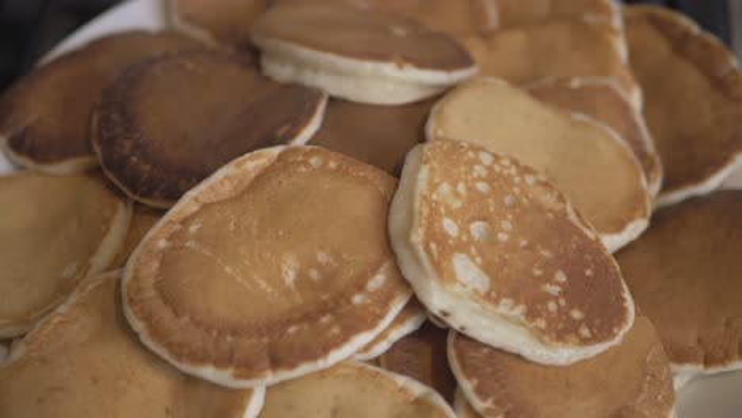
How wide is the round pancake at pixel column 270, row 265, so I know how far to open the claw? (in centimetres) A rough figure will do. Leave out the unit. 9
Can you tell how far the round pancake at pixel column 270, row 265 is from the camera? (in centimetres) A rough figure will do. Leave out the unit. 36
